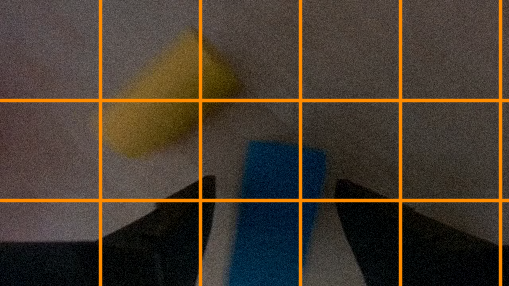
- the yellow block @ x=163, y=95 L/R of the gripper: left
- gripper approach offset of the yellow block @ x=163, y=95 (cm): 1.1
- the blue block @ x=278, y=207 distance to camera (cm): 9.4
